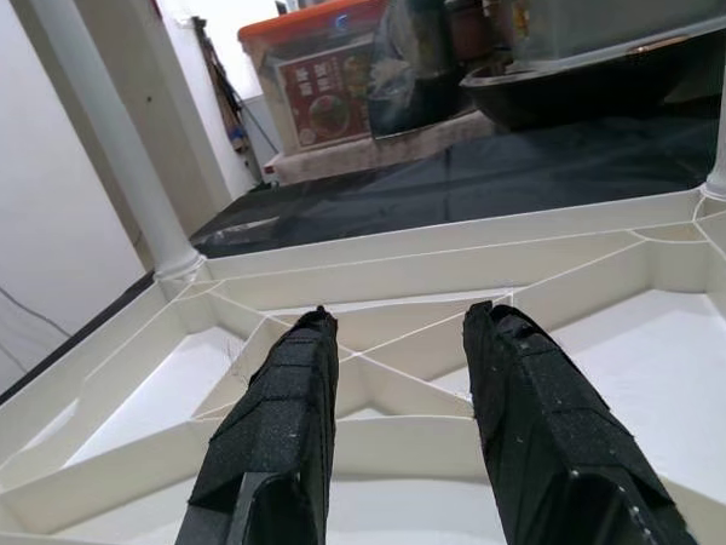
Point (75, 56) or point (84, 429): which one is farther away from the camera? Answer: point (75, 56)
Say the depth of point (291, 38). A rough figure will do. Say it as you would aloud. Answer: one thousand eighty-four millimetres
Between point (254, 300) and point (84, 429), what's the distance? A rough figure will do. Say it as you would aloud. Answer: one hundred sixty-seven millimetres
i need the depth for point (254, 300)
A rough figure will do. Say it as you would aloud. Answer: four hundred fifty-two millimetres
what depth is point (186, 253) at
A rough figure will do. Say it as you would aloud. Answer: five hundred twelve millimetres
how far away is point (91, 78) from the camera in this shot
A rough figure will do. Say it as you would aloud. Answer: four hundred thirty-seven millimetres
How far away does point (338, 11) sit from the point where this was shot? A rough figure will do. Say it as you would aloud. Answer: one thousand fifty-seven millimetres
